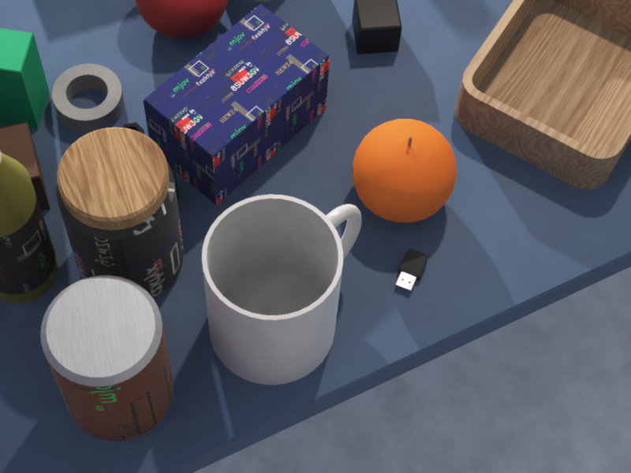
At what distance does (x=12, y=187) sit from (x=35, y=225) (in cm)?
4.7

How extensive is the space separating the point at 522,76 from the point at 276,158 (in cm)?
21.2

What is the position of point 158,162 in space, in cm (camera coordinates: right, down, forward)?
(-10.1, -4.8, 77.9)

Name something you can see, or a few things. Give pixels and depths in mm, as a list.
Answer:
- can (109, 357): 726 mm
- jar (121, 208): 761 mm

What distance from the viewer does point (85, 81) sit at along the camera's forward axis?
941 millimetres

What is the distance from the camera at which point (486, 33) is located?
990 mm

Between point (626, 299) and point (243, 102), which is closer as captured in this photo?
point (243, 102)

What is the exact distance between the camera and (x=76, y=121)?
3.008 feet

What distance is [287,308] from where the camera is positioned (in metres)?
0.862

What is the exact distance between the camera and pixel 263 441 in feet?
4.818

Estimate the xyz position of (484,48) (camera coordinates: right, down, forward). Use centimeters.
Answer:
(13.0, -14.5, 92.8)

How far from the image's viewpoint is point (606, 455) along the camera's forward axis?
1475mm

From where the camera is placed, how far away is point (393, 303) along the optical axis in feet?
2.859

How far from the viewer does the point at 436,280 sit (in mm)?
882

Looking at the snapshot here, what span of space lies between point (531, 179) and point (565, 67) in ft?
0.361

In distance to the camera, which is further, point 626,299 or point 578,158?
point 626,299

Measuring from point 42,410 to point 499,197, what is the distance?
370 millimetres

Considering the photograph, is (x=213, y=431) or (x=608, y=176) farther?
(x=608, y=176)
